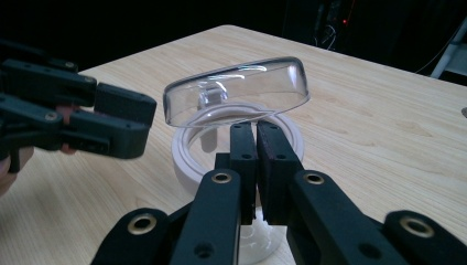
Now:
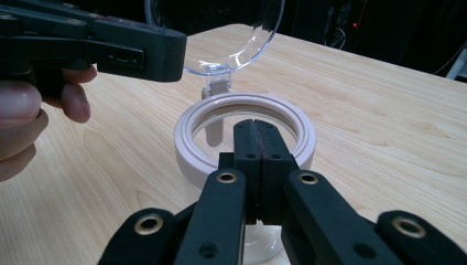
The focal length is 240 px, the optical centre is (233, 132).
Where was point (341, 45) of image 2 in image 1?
[332, 42]
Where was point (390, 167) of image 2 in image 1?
[377, 166]
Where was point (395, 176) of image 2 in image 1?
[382, 175]
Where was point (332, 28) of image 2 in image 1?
[322, 25]
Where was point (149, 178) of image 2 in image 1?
[146, 184]
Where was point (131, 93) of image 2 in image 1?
hidden
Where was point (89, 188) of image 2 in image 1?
[89, 196]
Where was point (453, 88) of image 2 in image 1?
[436, 87]
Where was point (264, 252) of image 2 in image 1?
[260, 252]
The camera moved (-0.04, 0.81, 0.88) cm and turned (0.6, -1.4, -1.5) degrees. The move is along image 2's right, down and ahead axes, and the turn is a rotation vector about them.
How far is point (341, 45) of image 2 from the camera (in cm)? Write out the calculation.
In image 1: (332, 42)
Lens distortion: small
With the camera's turn undone = (332, 42) rotated by (-0.6, 1.4, 1.5) degrees = (341, 47)
Disparity in y = 47 - 45 = 2 px, too small to triangulate
Estimated depth ≈ 169.3 cm
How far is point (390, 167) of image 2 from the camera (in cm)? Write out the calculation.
In image 1: (377, 166)
Lens distortion: small
With the camera's turn undone = (377, 166) rotated by (-0.6, 1.4, 1.5) degrees = (384, 173)
Disparity in x = 384 - 390 = -6 px, too small to triangulate
Estimated depth ≈ 23.5 cm
